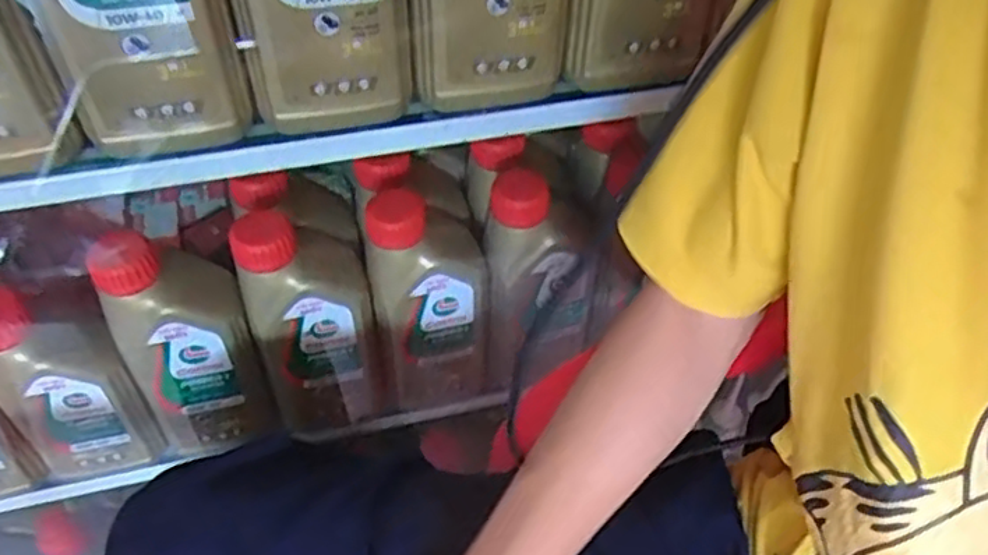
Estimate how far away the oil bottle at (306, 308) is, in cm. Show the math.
Opposite edges: (274, 208), (329, 429)
Actual span ≈ 18.6 cm
Span in pixels = √((329 - 274)² + (429 - 208)²) = 228 px
Focal length ≈ 800 px
Depth = focal length · actual span / span in pixels = 800 · 18.6 / 228 = 65.3 cm
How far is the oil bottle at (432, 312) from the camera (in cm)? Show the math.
Opposite edges: (401, 187), (443, 405)
Actual span ≈ 18.8 cm
Span in pixels = √((443 - 401)² + (405 - 187)²) = 222 px
Depth = focal length · actual span / span in pixels = 800 · 18.8 / 222 = 67.7 cm
